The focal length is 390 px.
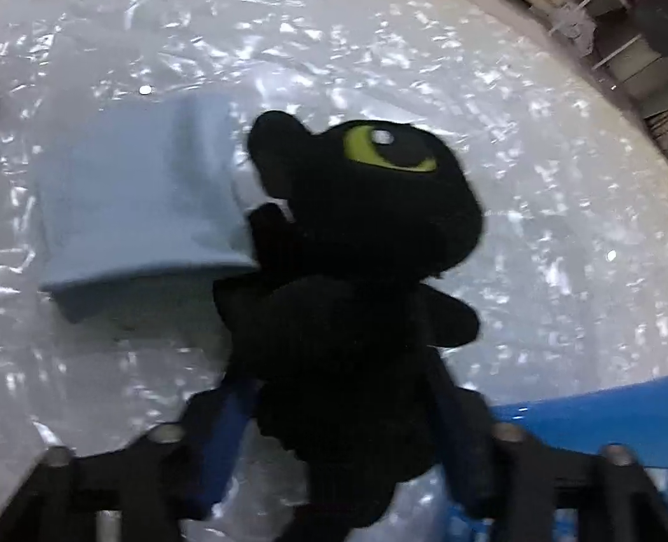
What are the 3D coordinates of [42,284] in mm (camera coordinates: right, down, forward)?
(-92, 5, 98)

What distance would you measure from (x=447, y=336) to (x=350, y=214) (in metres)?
0.06

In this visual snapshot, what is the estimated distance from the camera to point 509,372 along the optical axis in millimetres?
175

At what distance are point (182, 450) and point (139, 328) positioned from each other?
0.06m

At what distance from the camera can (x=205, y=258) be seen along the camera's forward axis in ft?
0.39

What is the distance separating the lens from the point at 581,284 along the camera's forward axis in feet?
0.69

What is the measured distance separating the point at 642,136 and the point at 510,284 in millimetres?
335

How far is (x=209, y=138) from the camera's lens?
0.14 m

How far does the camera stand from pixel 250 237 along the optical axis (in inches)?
4.89

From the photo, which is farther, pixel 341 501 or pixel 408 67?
pixel 408 67

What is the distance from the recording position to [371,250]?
98 mm

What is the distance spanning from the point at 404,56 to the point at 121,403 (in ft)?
0.73

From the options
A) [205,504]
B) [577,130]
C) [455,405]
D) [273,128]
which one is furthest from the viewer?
[577,130]

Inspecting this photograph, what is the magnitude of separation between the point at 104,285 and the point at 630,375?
322 millimetres

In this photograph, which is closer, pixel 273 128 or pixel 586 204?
pixel 273 128

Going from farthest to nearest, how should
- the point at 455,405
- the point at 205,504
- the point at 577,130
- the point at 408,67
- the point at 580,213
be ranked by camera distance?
the point at 577,130
the point at 580,213
the point at 408,67
the point at 455,405
the point at 205,504

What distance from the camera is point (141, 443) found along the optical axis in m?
0.07

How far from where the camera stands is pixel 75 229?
4.72 inches

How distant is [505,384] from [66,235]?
0.20m

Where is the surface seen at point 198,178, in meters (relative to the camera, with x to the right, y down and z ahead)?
(-0.049, -0.033, 0.132)

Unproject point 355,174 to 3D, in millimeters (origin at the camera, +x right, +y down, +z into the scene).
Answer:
(6, -24, 96)

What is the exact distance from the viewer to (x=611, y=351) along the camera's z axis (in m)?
0.21

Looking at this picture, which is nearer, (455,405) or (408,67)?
(455,405)
